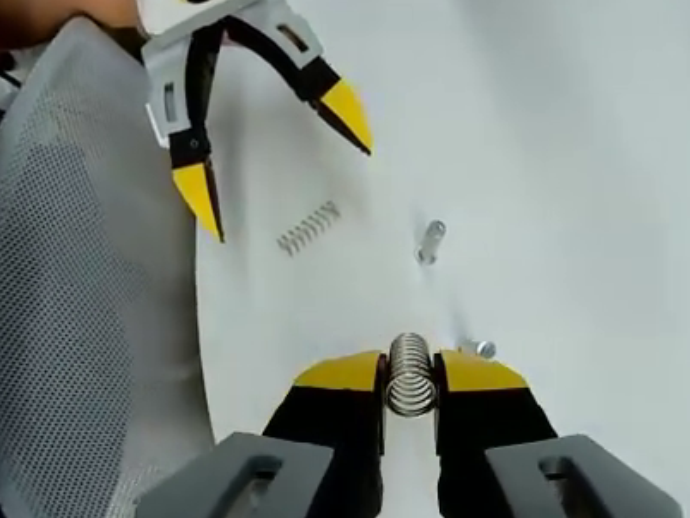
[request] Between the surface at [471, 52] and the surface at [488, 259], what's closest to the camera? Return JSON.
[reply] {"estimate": "surface at [488, 259]"}
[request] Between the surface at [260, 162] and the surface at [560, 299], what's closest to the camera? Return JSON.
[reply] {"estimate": "surface at [560, 299]"}
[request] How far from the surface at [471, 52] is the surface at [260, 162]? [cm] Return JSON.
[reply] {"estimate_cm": 24.6}
